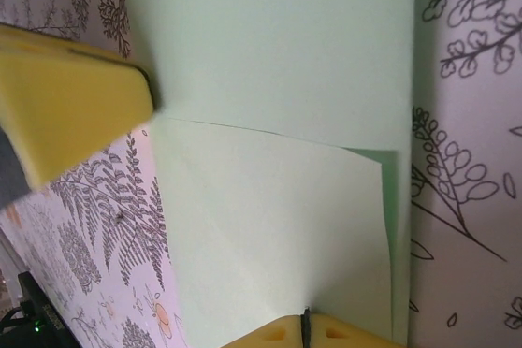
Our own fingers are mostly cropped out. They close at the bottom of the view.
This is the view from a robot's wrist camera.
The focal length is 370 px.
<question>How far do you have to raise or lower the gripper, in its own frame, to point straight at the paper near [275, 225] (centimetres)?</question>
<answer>Up 2.6 cm</answer>
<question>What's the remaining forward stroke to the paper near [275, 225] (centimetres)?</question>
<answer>Roughly 1.1 cm</answer>
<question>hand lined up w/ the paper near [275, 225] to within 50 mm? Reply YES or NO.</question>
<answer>YES</answer>
